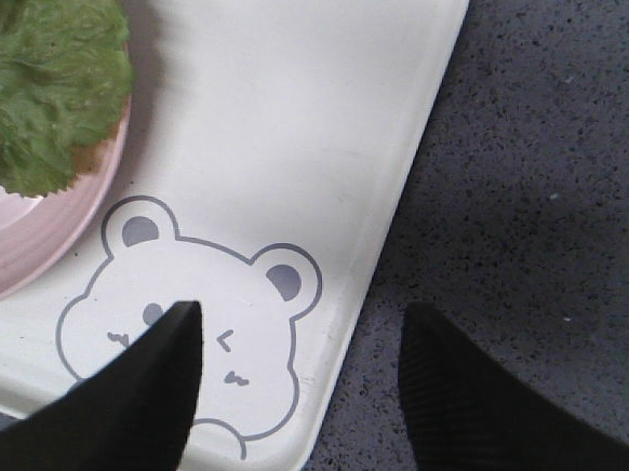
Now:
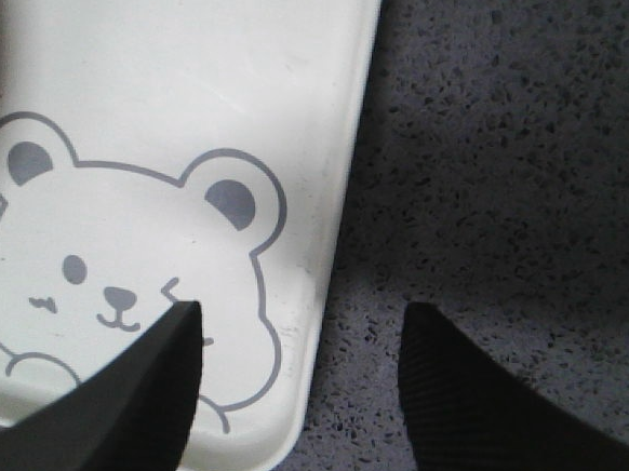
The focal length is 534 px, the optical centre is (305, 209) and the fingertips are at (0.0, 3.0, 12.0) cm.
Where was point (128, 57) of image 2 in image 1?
[234, 174]
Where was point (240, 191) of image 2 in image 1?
[292, 274]
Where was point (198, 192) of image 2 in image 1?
[261, 270]
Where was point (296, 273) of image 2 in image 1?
[320, 338]
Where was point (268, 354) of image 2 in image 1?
[288, 397]
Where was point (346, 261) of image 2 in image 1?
[357, 333]
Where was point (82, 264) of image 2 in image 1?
[160, 310]
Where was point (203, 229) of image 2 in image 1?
[259, 297]
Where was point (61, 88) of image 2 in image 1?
[180, 185]
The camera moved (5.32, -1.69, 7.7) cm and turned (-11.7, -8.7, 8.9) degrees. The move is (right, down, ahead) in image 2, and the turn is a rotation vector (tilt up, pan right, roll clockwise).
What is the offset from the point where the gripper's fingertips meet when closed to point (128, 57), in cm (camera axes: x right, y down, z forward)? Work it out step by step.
Match in image 1: (234, 174)
Lens distortion: small
Corrected for the turn = (234, 174) rotated by (11.7, 8.7, -8.9) degrees = (301, 68)
Parallax in x = 301 − 128 = 173 px
Pixels from centre = 301 − 305 = -4 px
Depth = (focal length × move right − pixels from centre × move ahead) ÷ parallax = (534 × 5.32 − (-4) × 7.7) ÷ 173 = (2840.88 − (-30.8)) ÷ 173 = 2871.68 ÷ 173 = 16.6 cm
Right of the camera = (x − centre x) × depth ÷ focal length = (128 − 305) × 16.6 ÷ 534 = -5.5 cm
Down from the camera = (y − centre y) × depth ÷ focal length = (57 − 209) × 16.6 ÷ 534 = -4.7 cm
From the fingertips = (right, down, depth) − fingertips = (-5.5, -4.7, 16.6) − (0.0, 3.0, 12.0) = (-5.5, -7.7, 4.6) cm
Between the fingers? no
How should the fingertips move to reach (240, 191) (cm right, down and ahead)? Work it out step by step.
Match in image 1: (292, 274)
Lens distortion: small
Corrected for the turn = (292, 274) rotated by (11.7, 8.7, -8.9) degrees = (375, 160)
Parallax in x = 375 − 240 = 135 px
Pixels from centre = 375 − 305 = 70 px
Depth = (focal length × move right − pixels from centre × move ahead) ÷ parallax = (534 × 5.32 − 70 × 7.7) ÷ 135 = (2840.88 − 539) ÷ 135 = 2301.88 ÷ 135 = 17.1 cm
Right of the camera = (x − centre x) × depth ÷ focal length = (240 − 305) × 17.1 ÷ 534 = -2.1 cm
Down from the camera = (y − centre y) × depth ÷ focal length = (191 − 209) × 17.1 ÷ 534 = -0.6 cm
From the fingertips = (right, down, depth) − fingertips = (-2.1, -0.6, 17.1) − (0.0, 3.0, 12.0) = (-2.1, -3.6, 5.1) cm
Between the fingers? no
